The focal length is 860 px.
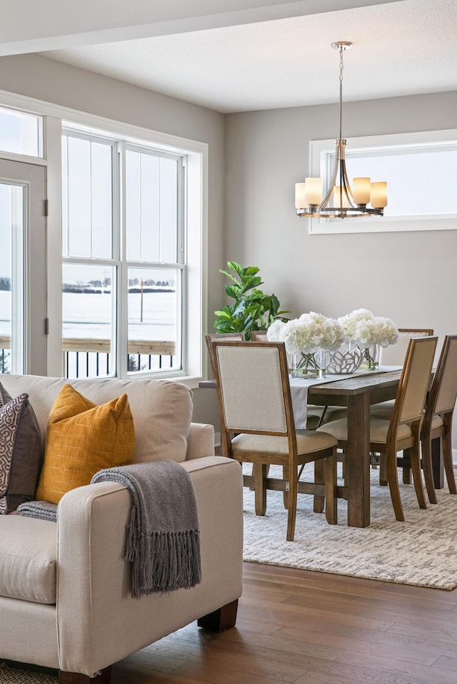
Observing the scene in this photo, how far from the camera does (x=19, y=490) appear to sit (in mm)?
2973

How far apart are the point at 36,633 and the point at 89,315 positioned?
12.4 ft

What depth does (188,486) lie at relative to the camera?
111 inches

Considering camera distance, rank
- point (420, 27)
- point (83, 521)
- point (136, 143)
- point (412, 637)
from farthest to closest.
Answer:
point (136, 143) > point (420, 27) > point (412, 637) > point (83, 521)

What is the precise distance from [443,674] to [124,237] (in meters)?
4.32

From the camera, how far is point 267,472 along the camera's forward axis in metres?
4.80

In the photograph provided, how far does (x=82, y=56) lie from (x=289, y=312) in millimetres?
2769

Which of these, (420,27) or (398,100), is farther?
(398,100)

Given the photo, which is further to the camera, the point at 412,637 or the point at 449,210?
the point at 449,210

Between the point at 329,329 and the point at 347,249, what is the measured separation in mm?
2334

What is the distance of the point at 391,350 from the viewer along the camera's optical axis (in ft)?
20.3

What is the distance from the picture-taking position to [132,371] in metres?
6.62

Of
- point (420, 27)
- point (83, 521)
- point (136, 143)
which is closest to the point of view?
point (83, 521)

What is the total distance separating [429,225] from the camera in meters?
6.65

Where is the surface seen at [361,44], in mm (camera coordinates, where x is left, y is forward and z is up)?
(-816, 5274, 1822)

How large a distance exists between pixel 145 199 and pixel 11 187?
1.69 meters

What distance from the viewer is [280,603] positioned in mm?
3457

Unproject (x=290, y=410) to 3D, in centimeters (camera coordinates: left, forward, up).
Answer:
(-31, 431, -34)

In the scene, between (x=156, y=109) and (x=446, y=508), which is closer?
(x=446, y=508)

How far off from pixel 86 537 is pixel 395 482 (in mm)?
2574

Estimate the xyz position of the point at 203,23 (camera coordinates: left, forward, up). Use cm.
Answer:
(10, 344, 127)

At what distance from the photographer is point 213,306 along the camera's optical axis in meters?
7.37

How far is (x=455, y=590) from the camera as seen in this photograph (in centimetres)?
363
